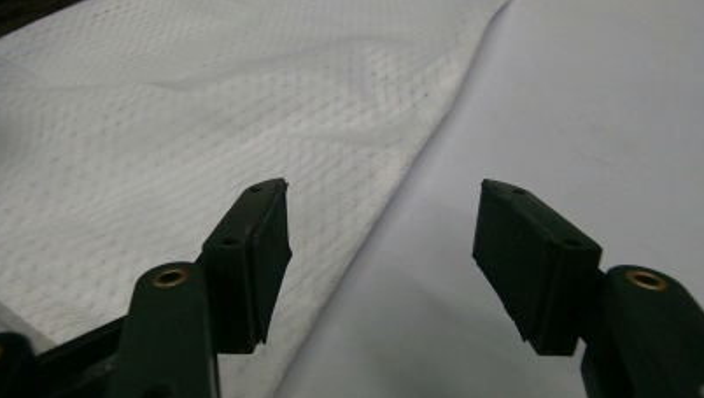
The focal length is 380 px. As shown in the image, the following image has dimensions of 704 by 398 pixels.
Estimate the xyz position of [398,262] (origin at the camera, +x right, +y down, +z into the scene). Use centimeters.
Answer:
(1.6, 2.1, 12.9)

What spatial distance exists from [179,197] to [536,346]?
0.138 metres

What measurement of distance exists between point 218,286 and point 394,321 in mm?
64

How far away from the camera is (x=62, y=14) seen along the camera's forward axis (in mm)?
276

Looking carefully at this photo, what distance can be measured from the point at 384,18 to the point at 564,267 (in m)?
0.201

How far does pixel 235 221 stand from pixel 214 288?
0.014m

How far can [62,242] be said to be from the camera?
146mm

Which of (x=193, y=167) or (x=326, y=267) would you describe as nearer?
(x=326, y=267)

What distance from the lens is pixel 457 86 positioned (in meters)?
0.177

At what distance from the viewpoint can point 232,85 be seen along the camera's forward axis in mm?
179

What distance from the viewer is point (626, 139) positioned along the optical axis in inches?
6.07

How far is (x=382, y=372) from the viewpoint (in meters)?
0.109

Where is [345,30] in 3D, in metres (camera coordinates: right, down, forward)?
(-0.004, -0.099, 0.223)

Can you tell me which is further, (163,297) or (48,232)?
(48,232)

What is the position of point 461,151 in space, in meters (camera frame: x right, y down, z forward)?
(0.045, -0.019, 0.156)

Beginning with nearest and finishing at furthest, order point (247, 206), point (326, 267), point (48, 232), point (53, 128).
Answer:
point (247, 206)
point (326, 267)
point (48, 232)
point (53, 128)

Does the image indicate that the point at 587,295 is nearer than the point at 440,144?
Yes

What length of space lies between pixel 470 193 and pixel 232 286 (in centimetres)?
10.0

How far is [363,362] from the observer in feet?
0.364

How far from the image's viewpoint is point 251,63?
200mm

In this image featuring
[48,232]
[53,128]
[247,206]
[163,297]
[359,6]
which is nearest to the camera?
[163,297]

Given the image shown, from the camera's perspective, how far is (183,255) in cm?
13.8

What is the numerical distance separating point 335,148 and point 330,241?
4.5 cm
